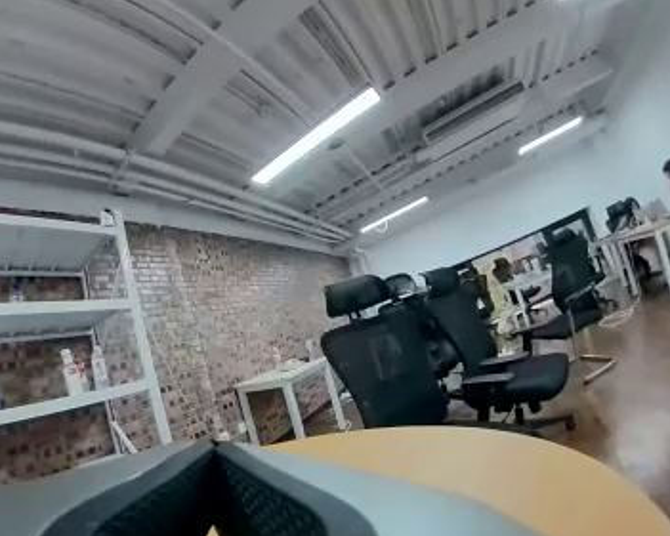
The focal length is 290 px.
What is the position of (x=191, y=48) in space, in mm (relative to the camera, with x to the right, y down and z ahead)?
(-782, -1451, 1484)

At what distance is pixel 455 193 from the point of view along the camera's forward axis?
14.681ft

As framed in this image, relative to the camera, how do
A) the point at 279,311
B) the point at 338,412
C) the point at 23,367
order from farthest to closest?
the point at 279,311
the point at 338,412
the point at 23,367

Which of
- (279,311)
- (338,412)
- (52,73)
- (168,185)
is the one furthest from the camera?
(279,311)

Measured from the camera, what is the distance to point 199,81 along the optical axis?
4.922 feet

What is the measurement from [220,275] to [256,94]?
1.625 m

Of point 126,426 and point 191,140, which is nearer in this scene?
point 126,426

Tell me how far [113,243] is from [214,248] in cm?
106.0

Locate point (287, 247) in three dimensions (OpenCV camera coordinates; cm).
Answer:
(-63.0, -29.0, 392.5)

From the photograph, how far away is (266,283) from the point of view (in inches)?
125.25

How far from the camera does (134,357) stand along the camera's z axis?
153.6 centimetres

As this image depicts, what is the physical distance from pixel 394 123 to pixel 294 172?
1.122 metres

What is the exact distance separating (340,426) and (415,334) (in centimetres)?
164.8

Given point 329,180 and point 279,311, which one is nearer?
point 279,311

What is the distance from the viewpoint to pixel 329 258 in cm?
500.7

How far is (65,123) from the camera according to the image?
1337 mm

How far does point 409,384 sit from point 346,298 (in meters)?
0.467

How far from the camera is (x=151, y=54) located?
4.335 ft

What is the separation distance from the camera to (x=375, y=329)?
4.317 ft

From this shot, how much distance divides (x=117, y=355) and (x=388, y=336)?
1639 millimetres

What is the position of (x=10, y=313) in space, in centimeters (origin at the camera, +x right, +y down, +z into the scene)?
(-112.9, 14.0, 58.9)

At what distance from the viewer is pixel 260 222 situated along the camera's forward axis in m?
3.437

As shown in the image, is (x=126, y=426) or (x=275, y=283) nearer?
(x=126, y=426)
